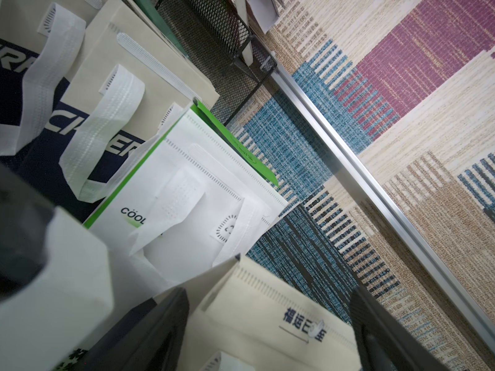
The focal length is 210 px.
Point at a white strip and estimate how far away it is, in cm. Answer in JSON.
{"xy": [114, 111], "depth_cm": 18.0}
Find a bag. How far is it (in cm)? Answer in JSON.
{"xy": [29, 52], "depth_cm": 17.6}
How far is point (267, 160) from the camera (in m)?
0.485
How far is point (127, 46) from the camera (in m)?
0.176
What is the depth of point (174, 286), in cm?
19.2
